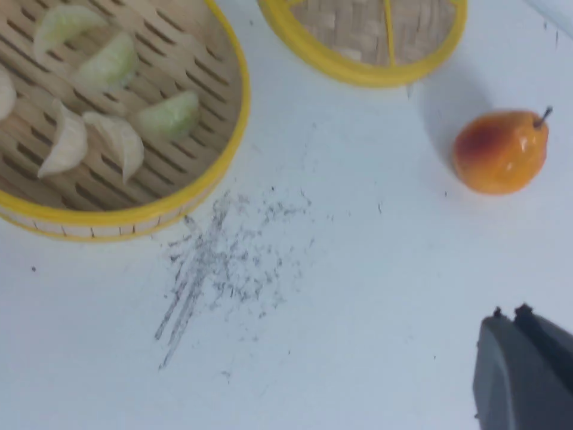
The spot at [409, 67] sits 52.1 centimeters from the camera.
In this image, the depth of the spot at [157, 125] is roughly 41.0 centimeters.
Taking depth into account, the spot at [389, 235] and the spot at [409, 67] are 16.5 centimeters apart.
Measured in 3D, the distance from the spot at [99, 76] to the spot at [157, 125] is 5.6 centimeters.
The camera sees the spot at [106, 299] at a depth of 40.9 centimeters.
